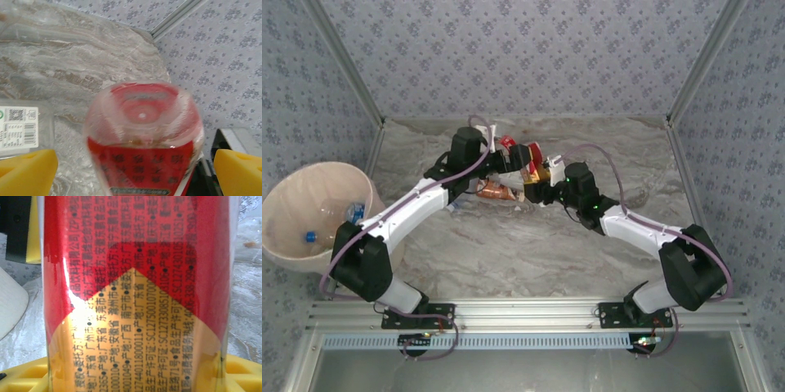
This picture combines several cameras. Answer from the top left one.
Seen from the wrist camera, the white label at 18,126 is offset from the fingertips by 16.1 cm to the left.
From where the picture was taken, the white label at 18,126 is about 22.0 cm away.
